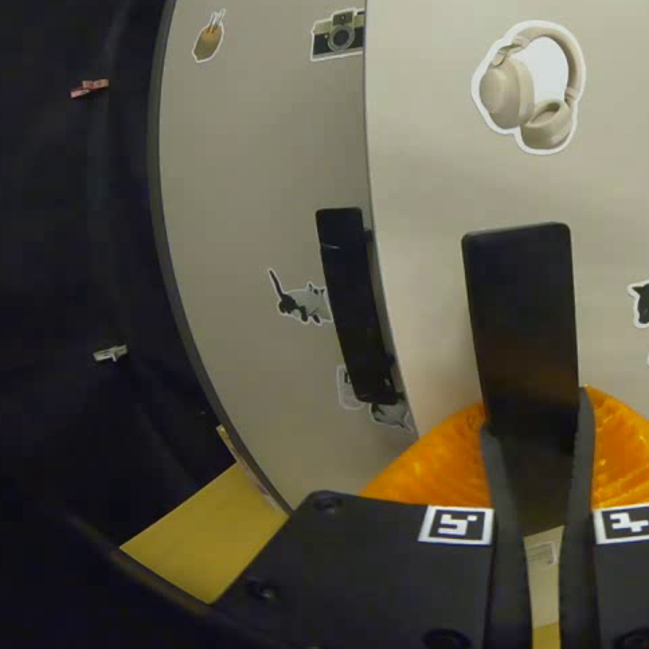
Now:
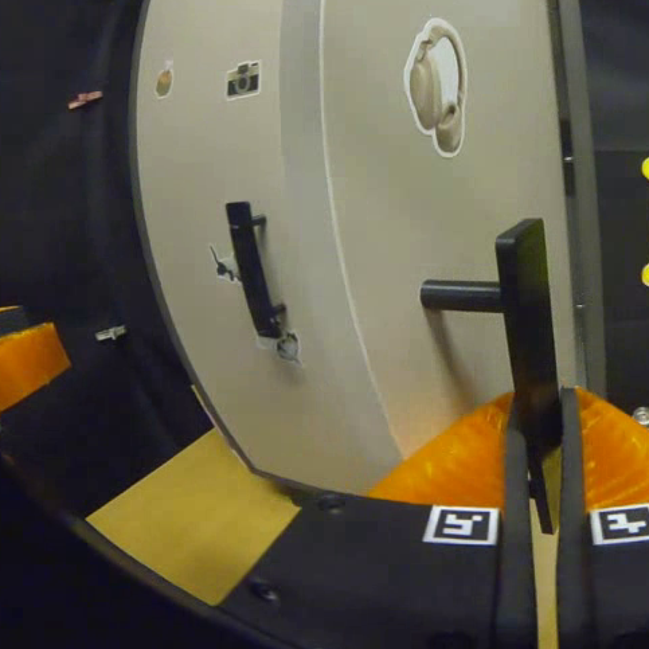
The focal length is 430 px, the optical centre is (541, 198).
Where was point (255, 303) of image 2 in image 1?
[373, 353]
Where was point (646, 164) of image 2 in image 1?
out of view
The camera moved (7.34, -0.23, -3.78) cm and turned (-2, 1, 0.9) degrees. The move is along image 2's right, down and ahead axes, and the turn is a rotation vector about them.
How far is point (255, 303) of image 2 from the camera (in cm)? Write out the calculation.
Match in image 1: (373, 353)
Lens distortion: too large to triangulate
Depth: about 15.4 cm
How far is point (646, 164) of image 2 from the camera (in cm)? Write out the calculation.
Match in image 1: out of view, so can't triangulate
Depth: about 44.3 cm
